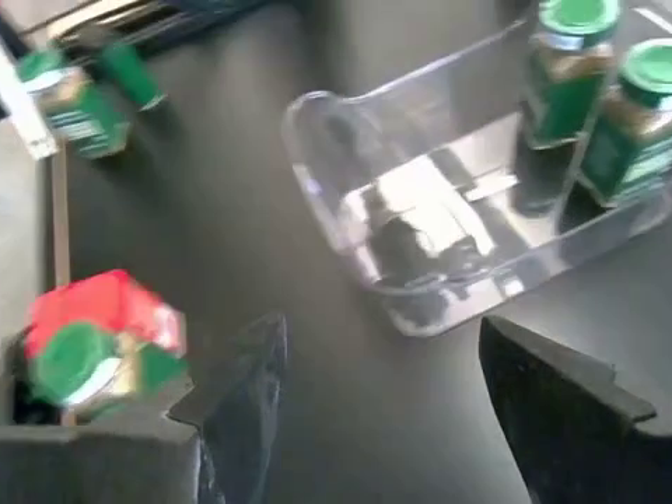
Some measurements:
camera range to the spot at pixel column 576, row 195:
14 inches
sensor-to-spot at pixel column 352, row 125 distance:
14 inches
depth to the spot at pixel column 338, row 136:
14 inches
the spot at pixel column 357, row 349 observed depth:
14 inches
